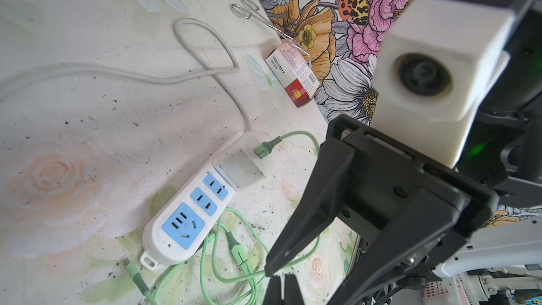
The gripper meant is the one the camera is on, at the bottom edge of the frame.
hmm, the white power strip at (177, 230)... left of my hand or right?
left
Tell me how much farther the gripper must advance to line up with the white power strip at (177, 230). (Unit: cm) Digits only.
10.9
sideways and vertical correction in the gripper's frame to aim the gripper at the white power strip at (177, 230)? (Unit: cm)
left by 10.9, down by 6.8
